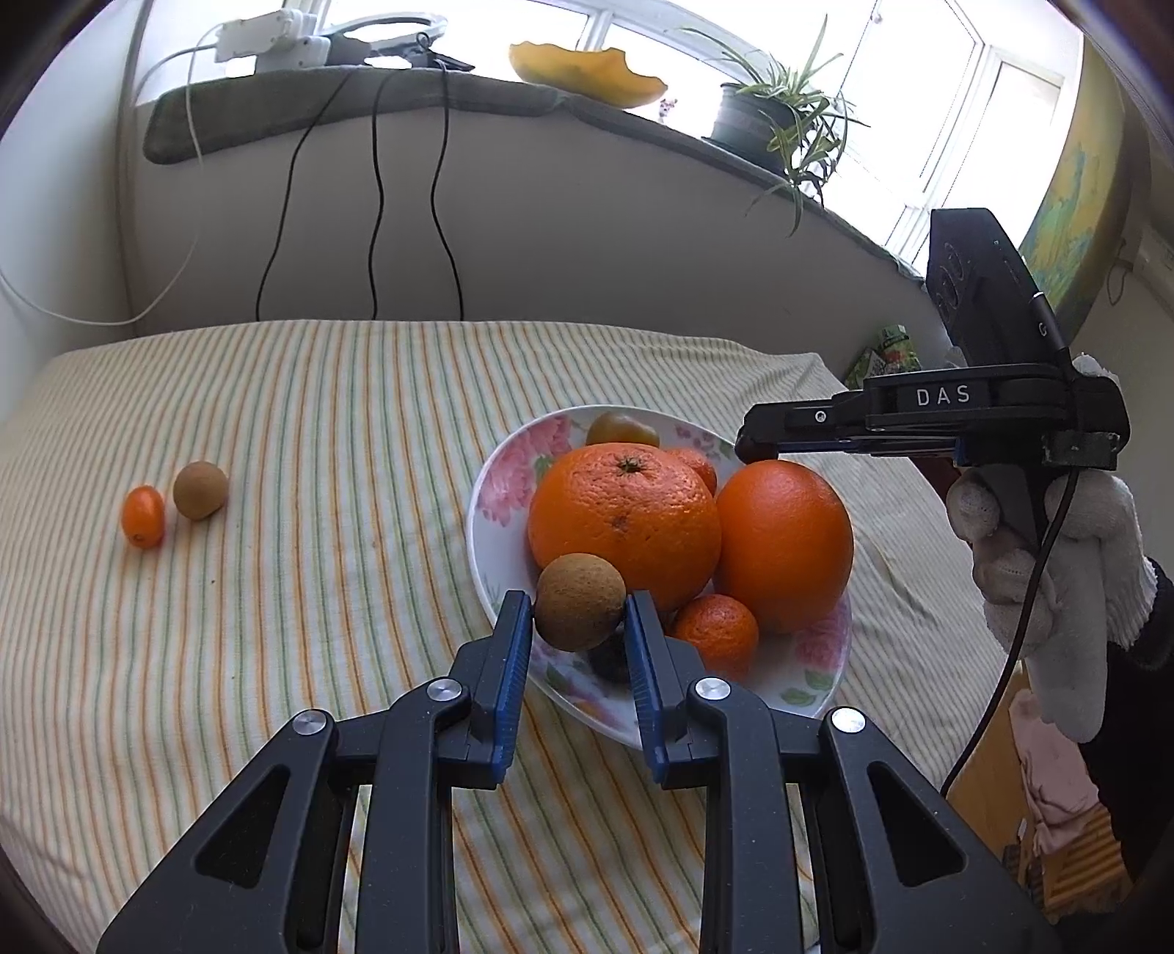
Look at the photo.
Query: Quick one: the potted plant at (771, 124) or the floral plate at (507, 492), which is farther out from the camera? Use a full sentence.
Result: Of the floral plate at (507, 492) and the potted plant at (771, 124), the one with the larger depth is the potted plant.
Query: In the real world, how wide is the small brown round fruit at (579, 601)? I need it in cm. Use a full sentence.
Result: The real-world width of the small brown round fruit at (579, 601) is close to 2.3 centimetres.
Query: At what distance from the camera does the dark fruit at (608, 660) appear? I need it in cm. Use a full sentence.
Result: In this image, the depth of the dark fruit at (608, 660) is roughly 14.0 centimetres.
